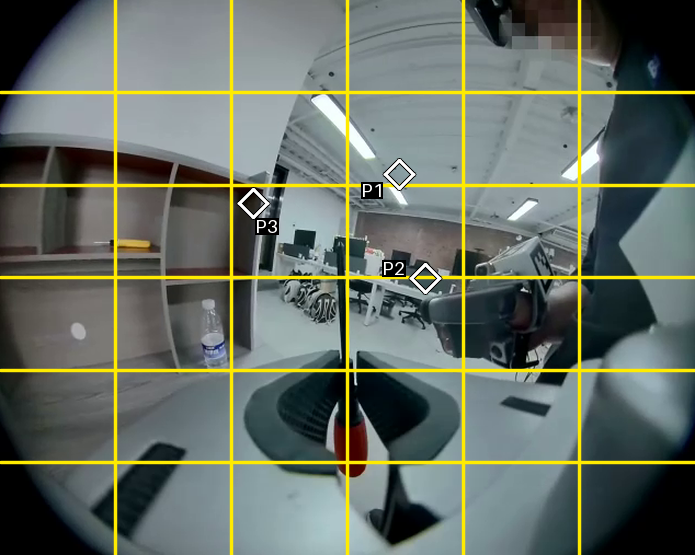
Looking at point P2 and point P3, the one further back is point P2.
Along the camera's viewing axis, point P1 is 2.84 metres out.
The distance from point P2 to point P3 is 2.04 metres.
